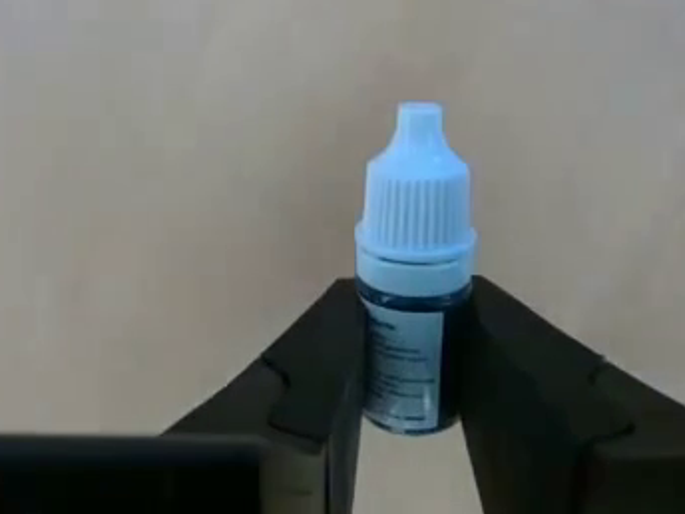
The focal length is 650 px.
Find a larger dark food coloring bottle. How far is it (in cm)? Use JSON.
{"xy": [417, 238], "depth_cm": 9.4}
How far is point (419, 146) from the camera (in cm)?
9.6
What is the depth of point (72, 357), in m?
0.13
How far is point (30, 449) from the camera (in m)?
0.04
